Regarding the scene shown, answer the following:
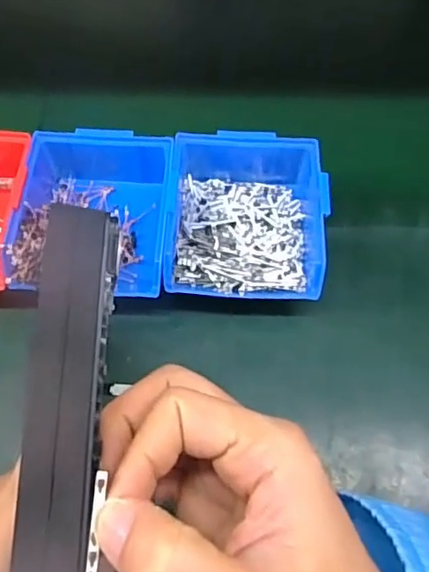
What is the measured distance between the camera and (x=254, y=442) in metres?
0.207

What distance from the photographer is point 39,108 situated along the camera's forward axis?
2.144 feet

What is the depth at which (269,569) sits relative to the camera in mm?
192

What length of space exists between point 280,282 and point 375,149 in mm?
215

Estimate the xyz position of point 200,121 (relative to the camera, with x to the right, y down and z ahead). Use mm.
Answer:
(-17, -193, 644)

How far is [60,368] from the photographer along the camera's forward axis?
0.656 feet

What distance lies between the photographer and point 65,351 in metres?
0.201

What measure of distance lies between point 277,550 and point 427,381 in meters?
0.294

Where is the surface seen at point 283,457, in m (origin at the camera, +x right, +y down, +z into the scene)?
(0.023, 0.059, 0.205)

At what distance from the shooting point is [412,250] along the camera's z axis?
1.623 feet

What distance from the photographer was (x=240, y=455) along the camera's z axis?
0.678ft

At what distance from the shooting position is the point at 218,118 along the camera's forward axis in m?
0.647

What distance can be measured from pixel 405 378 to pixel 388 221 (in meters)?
0.141

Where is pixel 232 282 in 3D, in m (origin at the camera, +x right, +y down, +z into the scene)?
(0.014, -0.005, 0.451)

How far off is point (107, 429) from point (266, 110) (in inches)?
19.70

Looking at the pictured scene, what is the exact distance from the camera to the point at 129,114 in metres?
0.664
